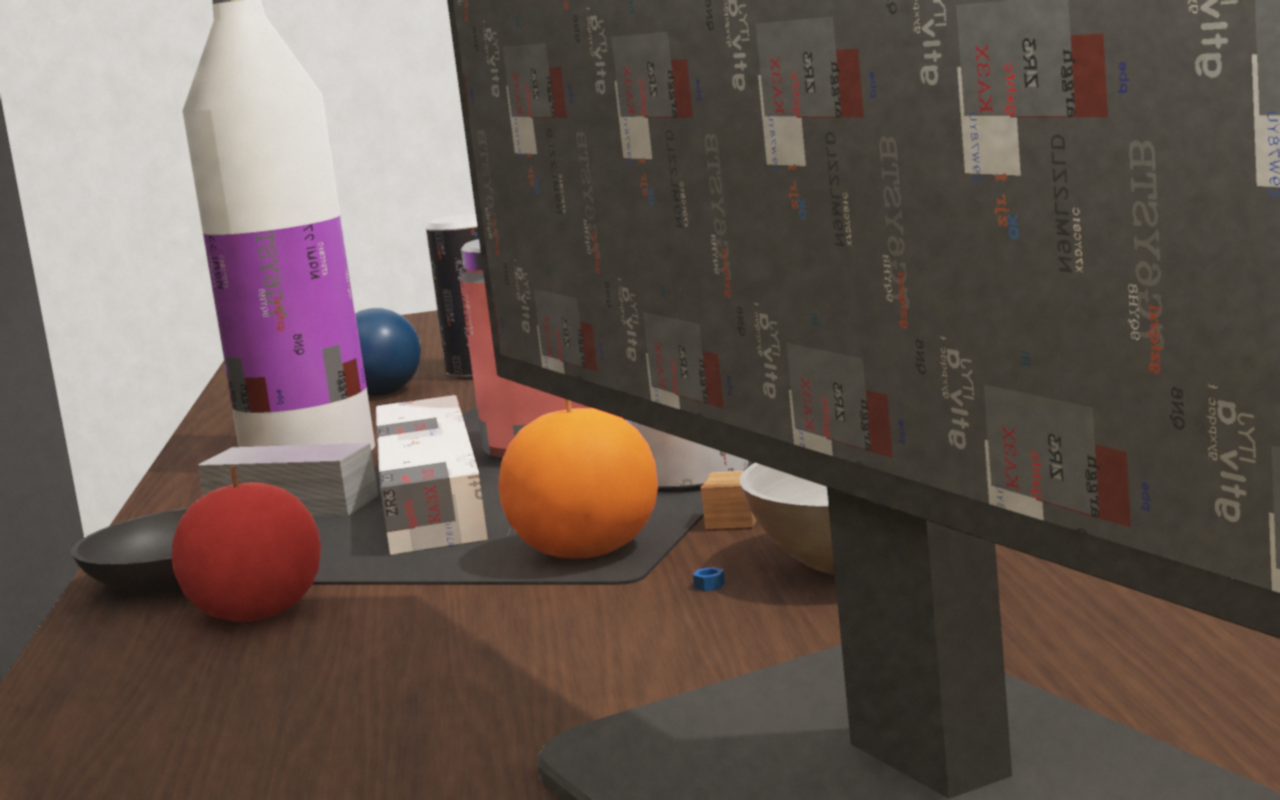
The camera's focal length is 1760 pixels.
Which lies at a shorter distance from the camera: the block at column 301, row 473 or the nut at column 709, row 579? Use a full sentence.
Between the block at column 301, row 473 and the nut at column 709, row 579, the lens is nearest to the nut.
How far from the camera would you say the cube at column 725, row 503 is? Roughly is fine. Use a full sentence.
The cube at column 725, row 503 sits 89 cm from the camera.
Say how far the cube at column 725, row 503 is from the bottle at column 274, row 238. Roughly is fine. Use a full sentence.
The cube at column 725, row 503 and the bottle at column 274, row 238 are 37 cm apart.
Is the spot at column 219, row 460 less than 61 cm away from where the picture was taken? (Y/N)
N
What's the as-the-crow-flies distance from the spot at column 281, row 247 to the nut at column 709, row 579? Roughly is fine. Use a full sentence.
Measured point to point, the spot at column 281, row 247 and the nut at column 709, row 579 are 43 cm apart.
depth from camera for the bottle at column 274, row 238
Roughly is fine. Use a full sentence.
The camera is separated from the bottle at column 274, row 238 by 109 cm.
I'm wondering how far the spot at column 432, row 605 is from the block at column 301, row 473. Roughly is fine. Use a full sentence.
The distance from the block at column 301, row 473 to the spot at column 432, row 605 is 20 cm.
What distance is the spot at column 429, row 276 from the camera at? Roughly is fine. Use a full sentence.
The estimated depth of the spot at column 429, row 276 from the camera is 422 cm.
